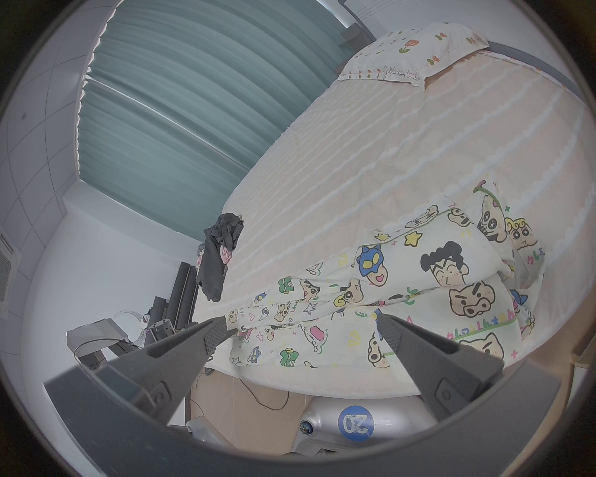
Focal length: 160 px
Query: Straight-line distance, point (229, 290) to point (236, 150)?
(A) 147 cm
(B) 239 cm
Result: A
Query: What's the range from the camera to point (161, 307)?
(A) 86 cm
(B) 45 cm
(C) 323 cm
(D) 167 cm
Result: D
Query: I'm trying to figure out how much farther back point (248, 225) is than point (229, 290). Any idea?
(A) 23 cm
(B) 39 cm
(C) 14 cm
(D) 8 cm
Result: C
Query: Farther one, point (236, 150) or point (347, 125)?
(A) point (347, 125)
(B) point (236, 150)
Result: B
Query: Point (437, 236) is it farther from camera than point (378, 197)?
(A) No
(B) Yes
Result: A
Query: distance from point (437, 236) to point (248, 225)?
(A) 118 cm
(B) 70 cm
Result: B
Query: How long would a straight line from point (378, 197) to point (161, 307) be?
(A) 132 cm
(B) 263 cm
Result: B
